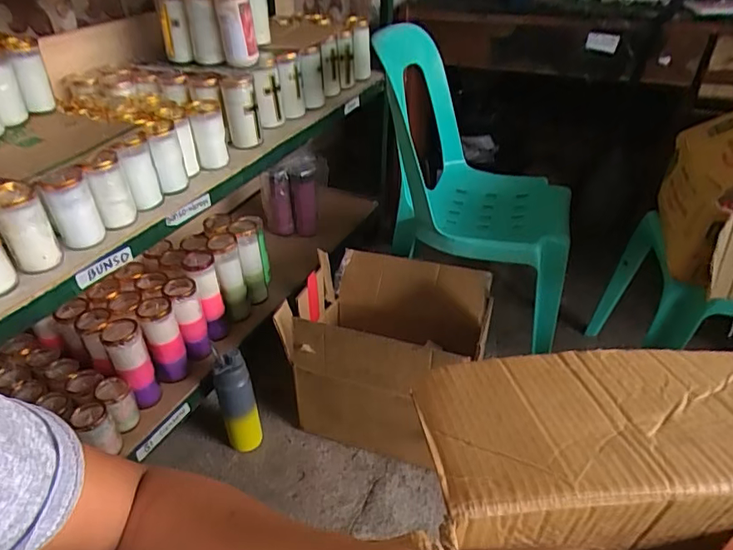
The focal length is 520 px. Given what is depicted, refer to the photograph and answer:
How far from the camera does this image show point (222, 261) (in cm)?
121.4

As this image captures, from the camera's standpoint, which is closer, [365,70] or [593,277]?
[365,70]

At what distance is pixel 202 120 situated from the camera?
1.015 meters

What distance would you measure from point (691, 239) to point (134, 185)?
1.003 m

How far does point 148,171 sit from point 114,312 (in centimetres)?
33.5

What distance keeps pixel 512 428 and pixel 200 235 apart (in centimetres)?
108.3

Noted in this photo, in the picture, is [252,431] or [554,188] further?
[554,188]

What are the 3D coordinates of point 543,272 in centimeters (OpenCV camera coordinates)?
(38.4, -0.2, 117.3)

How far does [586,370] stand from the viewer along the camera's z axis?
0.452m

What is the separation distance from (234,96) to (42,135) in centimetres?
38.6

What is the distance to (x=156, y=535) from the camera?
27.9 centimetres

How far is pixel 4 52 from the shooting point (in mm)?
912

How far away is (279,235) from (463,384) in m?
1.313

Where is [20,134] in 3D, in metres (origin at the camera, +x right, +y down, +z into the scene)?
(-0.617, -0.250, 0.894)

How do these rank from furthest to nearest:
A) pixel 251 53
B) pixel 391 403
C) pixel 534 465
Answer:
pixel 251 53 → pixel 391 403 → pixel 534 465

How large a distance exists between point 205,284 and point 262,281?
21.9 cm

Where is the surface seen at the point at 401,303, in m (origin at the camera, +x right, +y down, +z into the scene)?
(0.085, 0.074, 1.322)

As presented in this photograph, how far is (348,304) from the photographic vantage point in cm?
136.0

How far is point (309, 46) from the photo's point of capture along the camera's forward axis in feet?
4.321

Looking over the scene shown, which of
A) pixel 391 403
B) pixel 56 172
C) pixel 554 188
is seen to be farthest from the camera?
pixel 554 188

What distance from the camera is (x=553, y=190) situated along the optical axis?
4.534 feet

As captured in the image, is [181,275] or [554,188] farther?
[554,188]

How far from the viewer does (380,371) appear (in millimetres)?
1045
